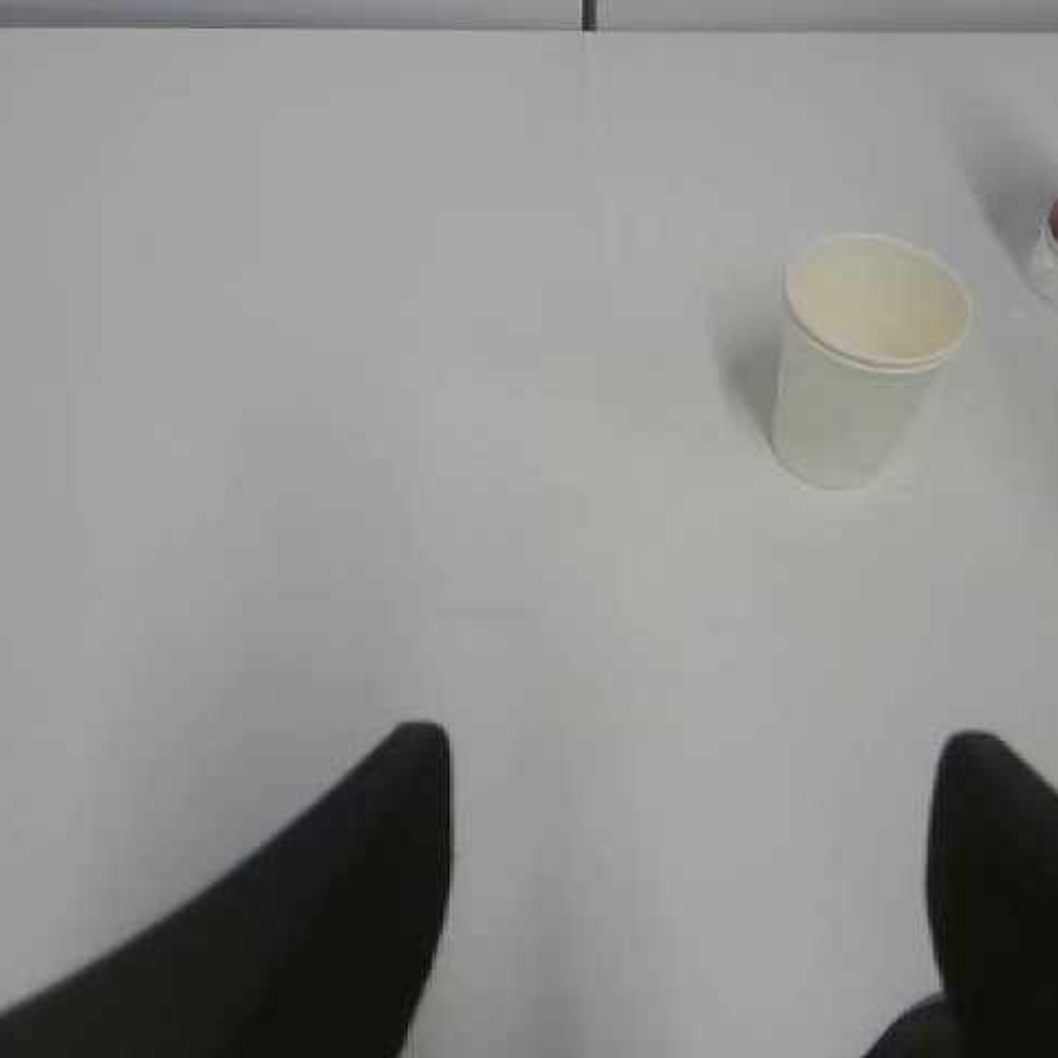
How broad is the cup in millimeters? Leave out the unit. 60
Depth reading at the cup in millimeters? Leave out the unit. 444
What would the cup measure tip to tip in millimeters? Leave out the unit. 99
